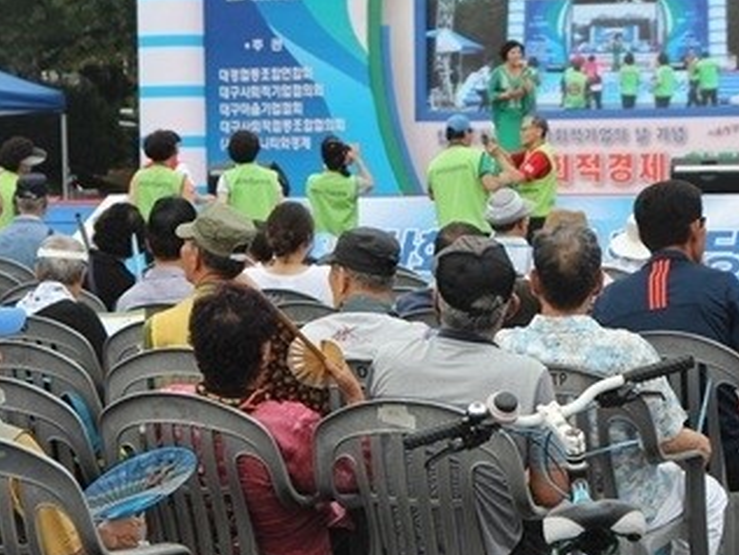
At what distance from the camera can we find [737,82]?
1938 cm

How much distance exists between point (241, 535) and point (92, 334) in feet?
7.86

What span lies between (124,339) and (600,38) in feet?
45.0

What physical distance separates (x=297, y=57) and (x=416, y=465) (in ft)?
50.7

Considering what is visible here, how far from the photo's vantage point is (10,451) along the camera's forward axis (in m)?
4.01

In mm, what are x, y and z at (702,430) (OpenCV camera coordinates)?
(1040, 477, 6072)

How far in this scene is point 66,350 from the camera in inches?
265

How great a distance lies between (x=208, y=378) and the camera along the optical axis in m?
5.04

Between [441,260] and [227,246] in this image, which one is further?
[227,246]

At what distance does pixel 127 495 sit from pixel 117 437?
80 cm

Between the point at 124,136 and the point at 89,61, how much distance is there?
3727mm

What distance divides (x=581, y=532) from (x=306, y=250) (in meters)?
4.19

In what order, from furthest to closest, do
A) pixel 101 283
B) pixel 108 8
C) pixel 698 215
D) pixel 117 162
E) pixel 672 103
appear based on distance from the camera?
pixel 117 162 → pixel 108 8 → pixel 672 103 → pixel 101 283 → pixel 698 215

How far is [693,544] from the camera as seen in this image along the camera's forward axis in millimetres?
5541

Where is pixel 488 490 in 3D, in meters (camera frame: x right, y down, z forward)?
(0.29, 0.52, 4.72)

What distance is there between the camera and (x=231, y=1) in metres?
20.0

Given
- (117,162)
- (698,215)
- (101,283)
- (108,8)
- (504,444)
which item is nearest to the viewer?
(504,444)

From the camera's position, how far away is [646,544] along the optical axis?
531 centimetres

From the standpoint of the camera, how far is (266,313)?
5004 mm

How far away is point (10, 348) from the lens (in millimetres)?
6205

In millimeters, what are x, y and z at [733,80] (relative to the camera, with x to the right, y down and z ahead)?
(3606, -1951, 19416)

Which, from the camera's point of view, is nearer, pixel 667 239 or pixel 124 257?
pixel 667 239

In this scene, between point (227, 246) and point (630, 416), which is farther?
point (227, 246)
